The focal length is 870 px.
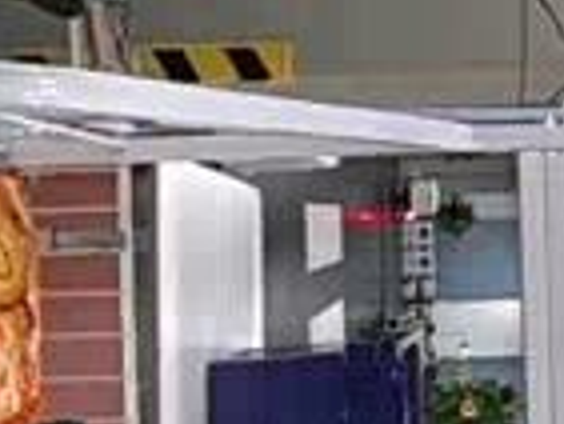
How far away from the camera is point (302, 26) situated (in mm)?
2272

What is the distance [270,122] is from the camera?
1.241 ft

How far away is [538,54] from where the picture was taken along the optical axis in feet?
7.039

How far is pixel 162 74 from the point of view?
2332 millimetres

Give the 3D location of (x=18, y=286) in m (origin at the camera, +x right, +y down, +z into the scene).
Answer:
(-0.134, 0.039, 0.478)

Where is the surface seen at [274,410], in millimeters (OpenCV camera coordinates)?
(-7, 318, 1408)

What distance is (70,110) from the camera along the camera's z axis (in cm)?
30.8

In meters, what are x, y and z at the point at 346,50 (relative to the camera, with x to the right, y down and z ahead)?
(0.174, -0.419, 2.251)

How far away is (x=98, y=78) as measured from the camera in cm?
31.5

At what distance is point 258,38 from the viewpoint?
90.44 inches

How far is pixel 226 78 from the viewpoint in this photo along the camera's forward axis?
2295 mm

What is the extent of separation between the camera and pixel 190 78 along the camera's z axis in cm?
231.4
